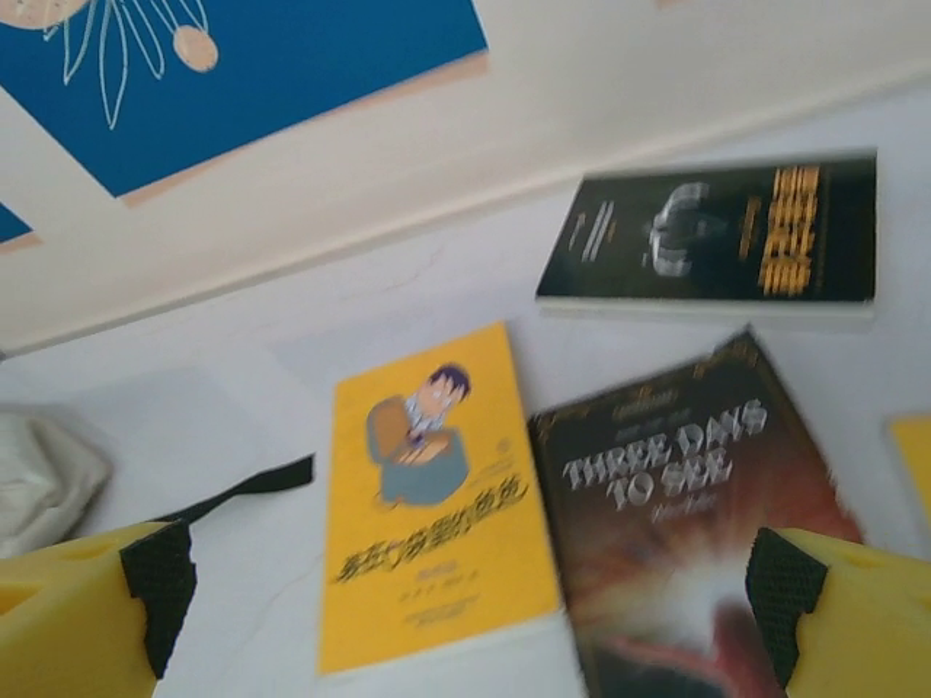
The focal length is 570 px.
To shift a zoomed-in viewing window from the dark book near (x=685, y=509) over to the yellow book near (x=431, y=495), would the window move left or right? left
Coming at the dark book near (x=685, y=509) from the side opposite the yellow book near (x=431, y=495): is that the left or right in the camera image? right
